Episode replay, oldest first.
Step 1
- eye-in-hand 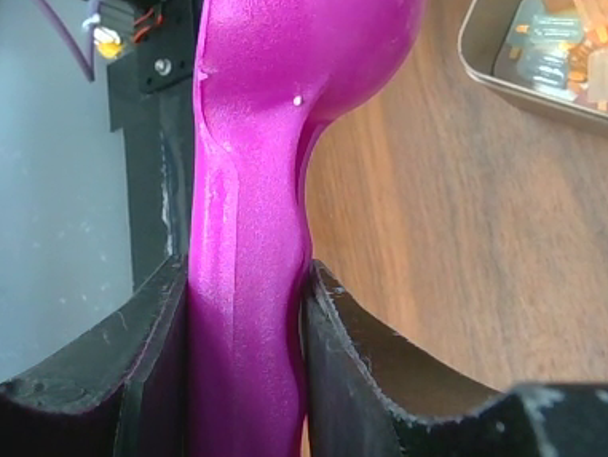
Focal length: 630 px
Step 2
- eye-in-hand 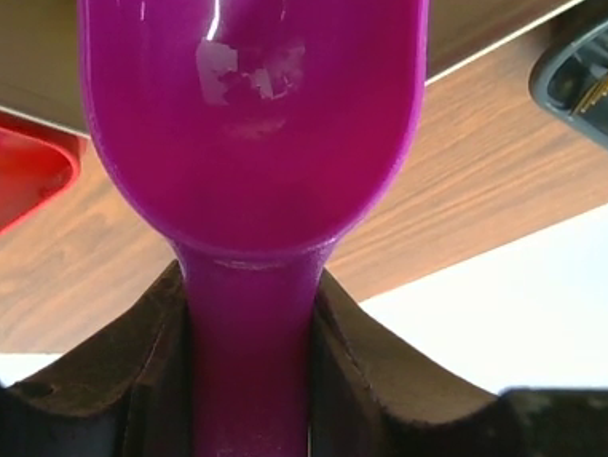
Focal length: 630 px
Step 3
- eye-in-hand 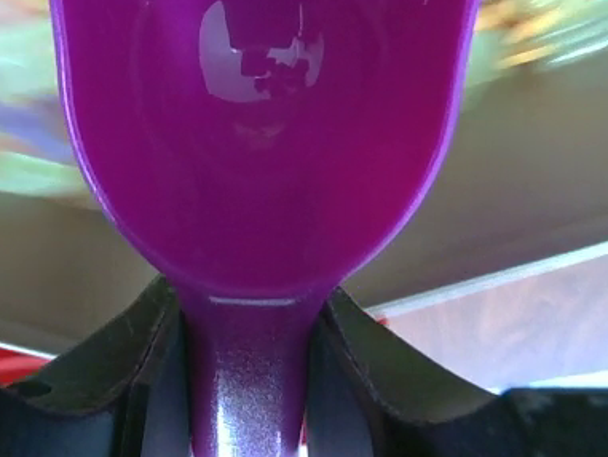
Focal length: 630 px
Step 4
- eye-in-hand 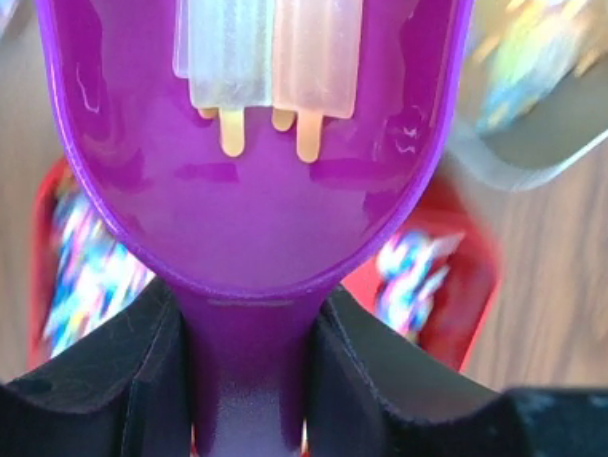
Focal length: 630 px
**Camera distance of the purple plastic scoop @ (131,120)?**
The purple plastic scoop @ (131,120) sits 9.5 centimeters from the camera.

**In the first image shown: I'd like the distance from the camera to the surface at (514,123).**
The photo places the surface at (514,123) at a depth of 35.8 centimeters.

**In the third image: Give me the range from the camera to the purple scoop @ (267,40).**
From the lens, the purple scoop @ (267,40) is about 10.3 centimeters away.

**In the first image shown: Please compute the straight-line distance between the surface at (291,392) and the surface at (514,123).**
Straight-line distance, the surface at (291,392) to the surface at (514,123): 28.5 centimeters.

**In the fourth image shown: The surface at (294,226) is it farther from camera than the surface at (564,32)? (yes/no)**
No

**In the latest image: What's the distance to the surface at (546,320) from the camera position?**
The surface at (546,320) sits 33.6 centimeters from the camera.

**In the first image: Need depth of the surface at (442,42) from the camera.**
Along the camera's viewing axis, the surface at (442,42) is 38.5 centimeters out.

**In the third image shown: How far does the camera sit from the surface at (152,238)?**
From the lens, the surface at (152,238) is about 9.5 centimeters away.

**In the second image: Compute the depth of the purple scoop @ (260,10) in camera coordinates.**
Seen from the camera, the purple scoop @ (260,10) lies at a depth of 10.4 centimeters.

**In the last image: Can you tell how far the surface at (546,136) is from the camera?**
The surface at (546,136) appears at a camera distance of 25.0 centimeters.

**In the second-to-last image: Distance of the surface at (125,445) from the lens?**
From where the picture was taken, the surface at (125,445) is about 6.3 centimeters away.

